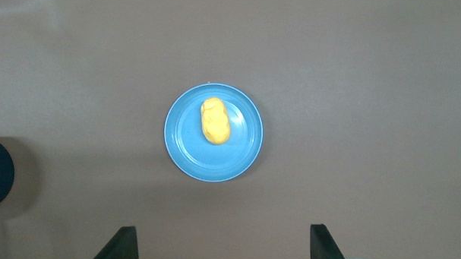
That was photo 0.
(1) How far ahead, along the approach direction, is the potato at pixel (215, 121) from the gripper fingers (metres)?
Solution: The fingertips would draw level with the potato at pixel (215, 121) after a forward move of 0.409 meters.
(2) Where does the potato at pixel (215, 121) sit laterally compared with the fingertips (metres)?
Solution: Measured left/right from the fingertips, the potato at pixel (215, 121) sits 0.039 meters left.
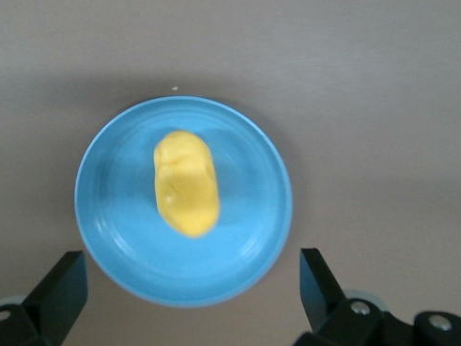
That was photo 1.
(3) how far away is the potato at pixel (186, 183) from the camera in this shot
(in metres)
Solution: The camera depth at the potato at pixel (186, 183) is 0.307 meters.
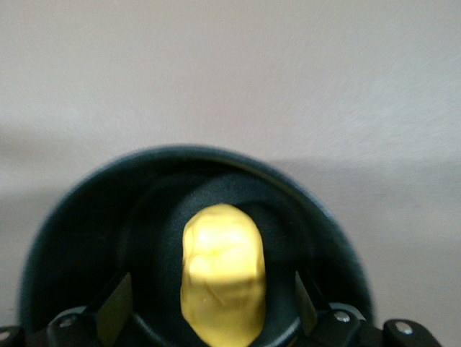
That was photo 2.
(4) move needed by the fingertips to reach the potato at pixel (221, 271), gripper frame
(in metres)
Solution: Seen from the gripper's frame, the fingertips reach the potato at pixel (221, 271) by moving 0.005 meters right, 0.010 meters up and 0.014 meters back.
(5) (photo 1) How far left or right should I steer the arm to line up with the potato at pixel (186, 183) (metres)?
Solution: The arm's lateral step to align the jaws with the potato at pixel (186, 183) is 0.014 meters left.
